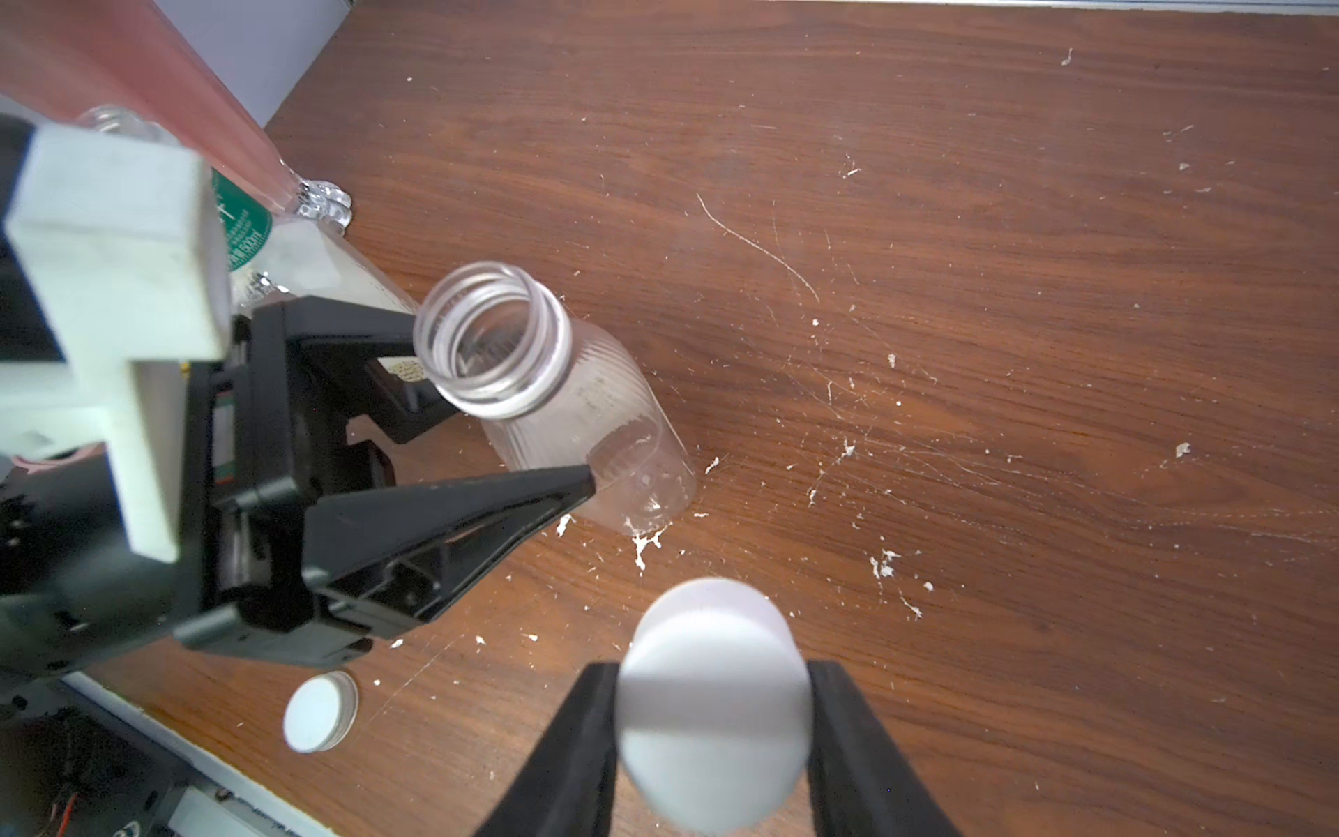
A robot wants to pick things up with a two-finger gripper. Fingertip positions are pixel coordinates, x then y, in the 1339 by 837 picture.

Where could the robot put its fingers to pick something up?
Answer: [[315, 774], [332, 655]]

